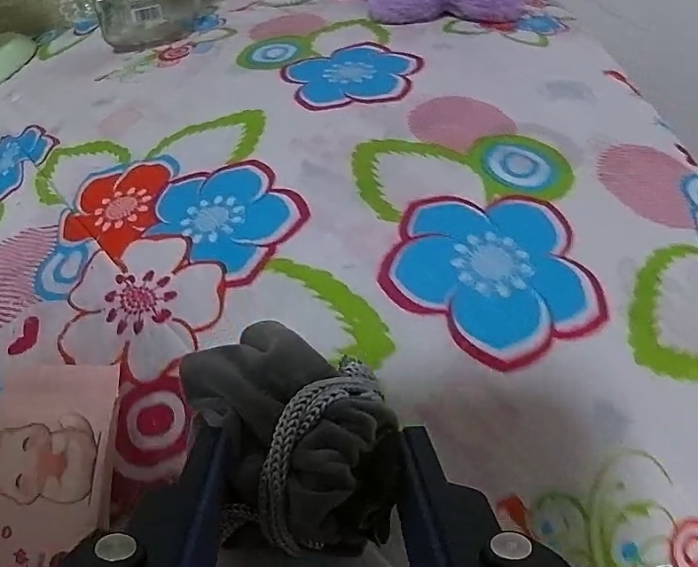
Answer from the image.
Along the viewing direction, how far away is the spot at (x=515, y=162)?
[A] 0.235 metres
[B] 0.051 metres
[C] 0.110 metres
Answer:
[A] 0.235 metres
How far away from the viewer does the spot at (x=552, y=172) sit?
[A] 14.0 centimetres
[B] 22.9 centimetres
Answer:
[B] 22.9 centimetres
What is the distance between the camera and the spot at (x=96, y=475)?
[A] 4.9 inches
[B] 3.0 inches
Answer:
[A] 4.9 inches
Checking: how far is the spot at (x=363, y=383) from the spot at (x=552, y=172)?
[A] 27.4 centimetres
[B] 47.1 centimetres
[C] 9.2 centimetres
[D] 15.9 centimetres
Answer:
[D] 15.9 centimetres
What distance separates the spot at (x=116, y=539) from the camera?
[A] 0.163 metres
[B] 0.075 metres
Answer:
[B] 0.075 metres
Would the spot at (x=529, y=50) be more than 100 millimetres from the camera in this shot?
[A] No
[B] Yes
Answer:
[B] Yes
